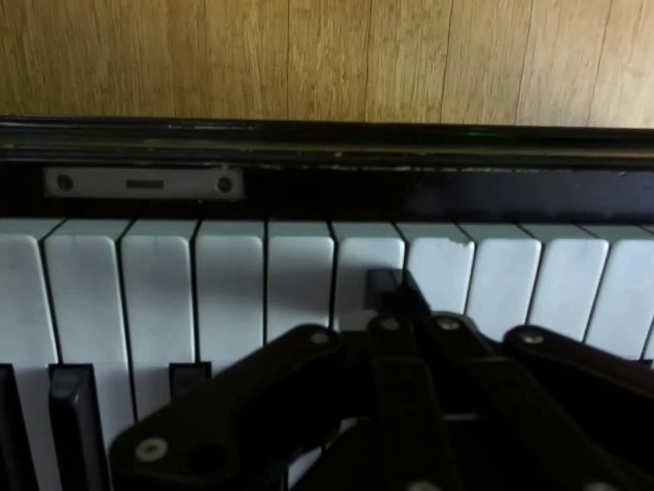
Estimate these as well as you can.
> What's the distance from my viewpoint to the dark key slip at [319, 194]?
18.0 cm.
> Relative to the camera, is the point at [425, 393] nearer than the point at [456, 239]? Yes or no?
Yes.
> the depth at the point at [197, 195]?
17.4 cm.
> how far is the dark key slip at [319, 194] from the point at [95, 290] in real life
8.3 cm.
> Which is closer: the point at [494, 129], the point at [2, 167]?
The point at [2, 167].
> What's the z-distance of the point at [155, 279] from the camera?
16.3 cm.
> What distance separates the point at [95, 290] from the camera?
16.1 cm.
